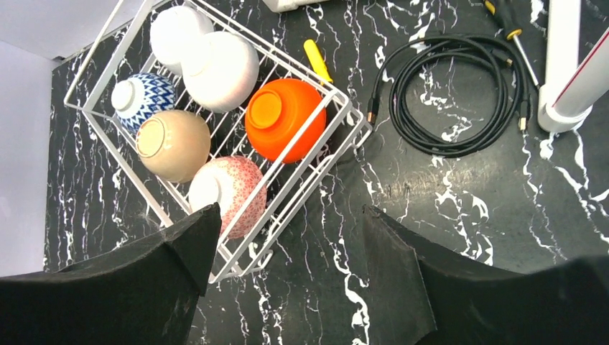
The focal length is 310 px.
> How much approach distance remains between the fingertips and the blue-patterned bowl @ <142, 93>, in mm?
335mm
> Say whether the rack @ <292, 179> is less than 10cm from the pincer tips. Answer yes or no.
no
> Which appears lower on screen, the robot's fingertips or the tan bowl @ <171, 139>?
the robot's fingertips
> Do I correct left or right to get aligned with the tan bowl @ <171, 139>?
left
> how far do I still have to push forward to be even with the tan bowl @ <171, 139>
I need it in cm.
23.6cm
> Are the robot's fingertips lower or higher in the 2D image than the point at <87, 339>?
higher
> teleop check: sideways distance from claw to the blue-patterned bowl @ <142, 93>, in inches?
9.6in to the left
